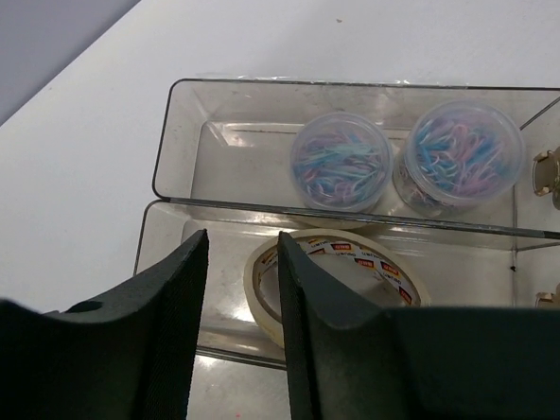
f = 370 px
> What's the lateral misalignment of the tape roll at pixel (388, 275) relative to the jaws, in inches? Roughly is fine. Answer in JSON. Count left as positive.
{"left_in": -3}
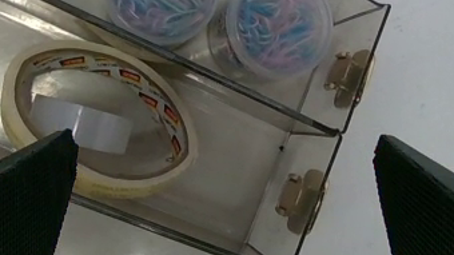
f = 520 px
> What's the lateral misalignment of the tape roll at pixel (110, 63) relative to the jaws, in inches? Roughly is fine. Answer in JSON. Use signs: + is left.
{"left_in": 3}
